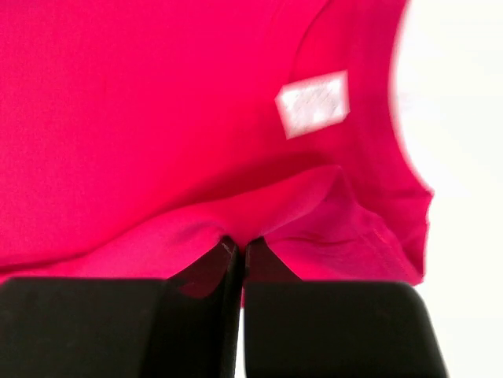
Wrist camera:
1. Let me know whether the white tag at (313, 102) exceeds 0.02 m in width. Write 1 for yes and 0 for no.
1
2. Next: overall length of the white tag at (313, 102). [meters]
about 0.044 m
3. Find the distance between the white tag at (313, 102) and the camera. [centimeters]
about 18.8 cm
